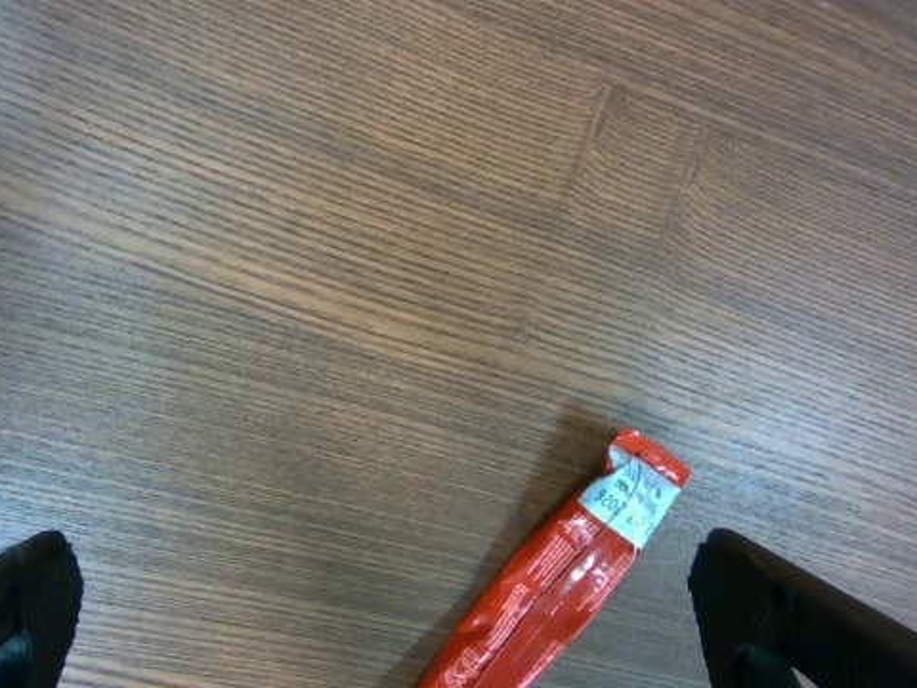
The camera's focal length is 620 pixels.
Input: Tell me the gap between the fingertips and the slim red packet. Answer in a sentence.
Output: From the end effector fingertips to the slim red packet it is 12.4 centimetres.
